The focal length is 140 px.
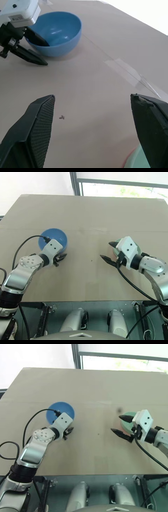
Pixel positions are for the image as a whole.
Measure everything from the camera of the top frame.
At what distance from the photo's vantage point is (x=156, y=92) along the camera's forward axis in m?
0.33

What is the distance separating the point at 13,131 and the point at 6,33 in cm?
21.8

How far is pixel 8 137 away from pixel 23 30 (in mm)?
239

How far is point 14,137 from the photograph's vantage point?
0.06 metres

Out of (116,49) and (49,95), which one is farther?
(116,49)

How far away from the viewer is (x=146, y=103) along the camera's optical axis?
79 mm

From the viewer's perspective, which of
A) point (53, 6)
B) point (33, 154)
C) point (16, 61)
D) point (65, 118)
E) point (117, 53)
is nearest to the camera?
point (33, 154)

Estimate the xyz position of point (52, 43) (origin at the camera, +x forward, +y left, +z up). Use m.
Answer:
(0.351, 0.081, 0.105)

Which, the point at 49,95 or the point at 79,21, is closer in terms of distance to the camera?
the point at 49,95

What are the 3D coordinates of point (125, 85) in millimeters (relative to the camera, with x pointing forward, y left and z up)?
(320, -96, -4)

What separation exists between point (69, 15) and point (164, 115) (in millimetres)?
335

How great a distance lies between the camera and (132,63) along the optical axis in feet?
1.29

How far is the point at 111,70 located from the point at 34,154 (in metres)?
0.31

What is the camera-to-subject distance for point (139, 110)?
0.09 metres

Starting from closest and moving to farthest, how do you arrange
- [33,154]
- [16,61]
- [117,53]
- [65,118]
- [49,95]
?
[33,154], [49,95], [65,118], [16,61], [117,53]

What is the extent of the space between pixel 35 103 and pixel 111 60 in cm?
32.4

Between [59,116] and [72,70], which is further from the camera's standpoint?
[72,70]

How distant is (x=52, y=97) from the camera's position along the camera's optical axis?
9.8 cm

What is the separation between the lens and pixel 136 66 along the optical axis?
1.265ft

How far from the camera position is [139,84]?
1.095 feet

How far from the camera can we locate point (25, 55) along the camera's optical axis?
0.884 feet

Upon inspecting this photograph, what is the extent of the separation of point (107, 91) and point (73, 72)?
0.287 ft

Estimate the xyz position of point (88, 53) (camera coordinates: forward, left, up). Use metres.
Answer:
(0.376, -0.011, 0.082)
